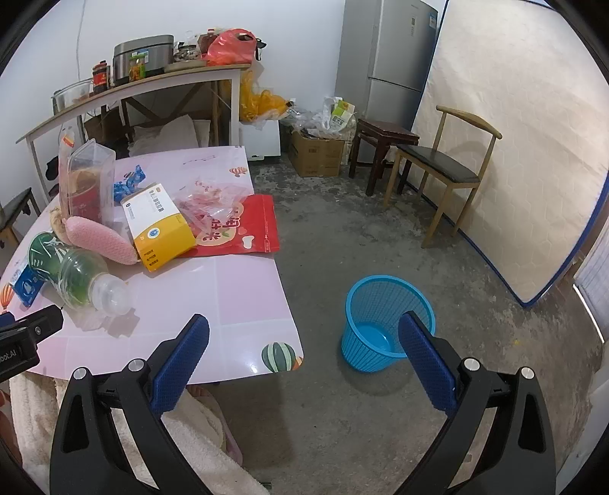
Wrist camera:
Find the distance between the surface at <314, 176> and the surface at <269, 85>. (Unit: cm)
106.6

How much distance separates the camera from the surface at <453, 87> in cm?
107.3

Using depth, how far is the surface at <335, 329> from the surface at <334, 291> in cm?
16.2

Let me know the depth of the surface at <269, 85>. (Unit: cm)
174.1

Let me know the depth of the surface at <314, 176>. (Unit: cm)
160.0

